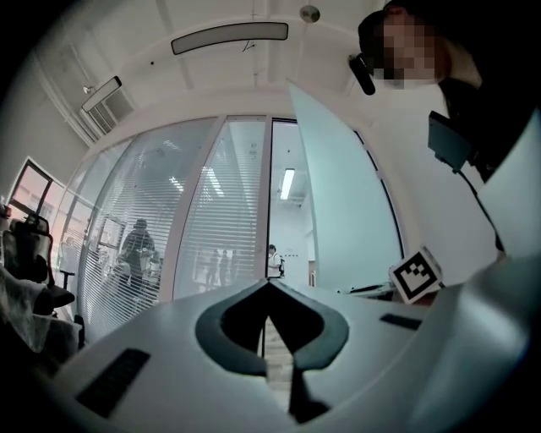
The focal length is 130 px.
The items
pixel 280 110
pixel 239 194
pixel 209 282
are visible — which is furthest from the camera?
pixel 280 110

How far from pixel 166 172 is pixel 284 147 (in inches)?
101.16

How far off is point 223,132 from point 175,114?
3.133 ft

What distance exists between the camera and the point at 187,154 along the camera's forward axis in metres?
0.811

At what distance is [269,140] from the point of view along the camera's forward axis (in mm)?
879

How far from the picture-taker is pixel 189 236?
59.8 cm

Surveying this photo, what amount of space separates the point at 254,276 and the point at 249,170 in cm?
60.2

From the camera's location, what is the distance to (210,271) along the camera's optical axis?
21.40 inches

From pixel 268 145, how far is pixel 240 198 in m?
0.469

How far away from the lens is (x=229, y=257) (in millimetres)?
571

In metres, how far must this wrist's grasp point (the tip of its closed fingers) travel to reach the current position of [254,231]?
0.518

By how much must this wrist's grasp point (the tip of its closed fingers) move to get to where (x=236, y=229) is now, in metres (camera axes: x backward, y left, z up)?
(-0.512, 0.178, -0.016)

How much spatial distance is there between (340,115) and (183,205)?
5.856ft

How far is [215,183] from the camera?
0.722m

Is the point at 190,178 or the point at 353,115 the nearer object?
the point at 190,178

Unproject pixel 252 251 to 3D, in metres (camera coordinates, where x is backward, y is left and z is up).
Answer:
(-0.584, 0.085, -0.169)

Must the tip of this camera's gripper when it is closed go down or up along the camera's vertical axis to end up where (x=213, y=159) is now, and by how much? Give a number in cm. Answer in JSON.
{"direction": "up", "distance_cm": 44.2}

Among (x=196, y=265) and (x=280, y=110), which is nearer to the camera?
(x=196, y=265)

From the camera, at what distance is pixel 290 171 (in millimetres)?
2609

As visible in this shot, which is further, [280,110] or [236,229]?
[280,110]

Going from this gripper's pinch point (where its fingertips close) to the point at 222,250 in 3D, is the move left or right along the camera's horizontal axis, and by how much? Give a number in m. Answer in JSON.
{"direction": "left", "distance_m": 0.237}

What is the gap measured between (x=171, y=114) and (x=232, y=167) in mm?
1429

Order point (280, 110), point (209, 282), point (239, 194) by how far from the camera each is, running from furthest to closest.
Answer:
point (280, 110) > point (239, 194) > point (209, 282)

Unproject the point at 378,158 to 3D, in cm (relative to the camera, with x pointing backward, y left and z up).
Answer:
(-89.3, -97.5, 51.8)

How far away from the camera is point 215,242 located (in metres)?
0.595

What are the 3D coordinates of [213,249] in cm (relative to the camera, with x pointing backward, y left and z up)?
(-58.2, 27.8, -16.3)

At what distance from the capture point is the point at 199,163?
77.2 centimetres
